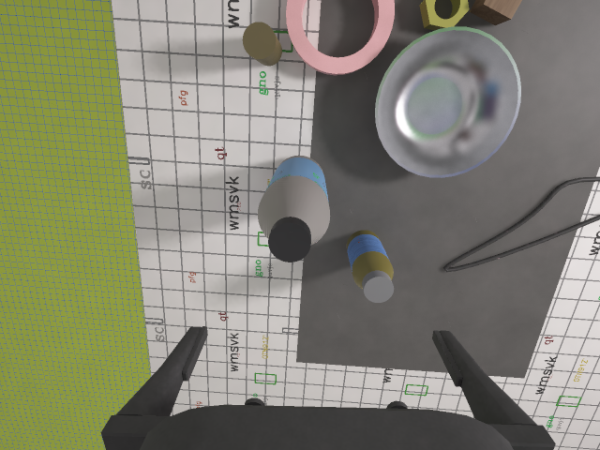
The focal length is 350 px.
### Based on this photo, what's the distance between the cylinder at [262, 43] and the spot at [472, 56] (cm)?
roughly 21.6 cm

### farther from camera: the bowl at [448, 102] or the bottle at [294, 207]?
the bowl

### The cylinder at [262, 43]: less than 20 cm from camera? Answer yes or no.
no

### What's the straight distance from the spot at [452, 214] over to the spot at [533, 372] (cm)?
roughly 28.9 cm

### Compute the depth of the nut at [438, 22] in camera coordinates. (Unit: cm)
roughly 34.5 cm

### Distance of the spot at [533, 372] from the lens (cm)?
roughly 51.2 cm

